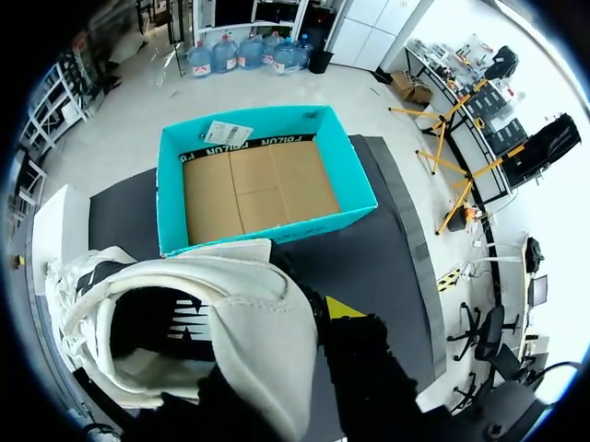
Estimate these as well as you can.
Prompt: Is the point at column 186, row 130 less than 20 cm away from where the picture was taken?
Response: No

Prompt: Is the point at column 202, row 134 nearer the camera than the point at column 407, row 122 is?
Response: Yes

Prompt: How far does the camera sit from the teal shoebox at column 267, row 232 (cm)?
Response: 30.2 cm

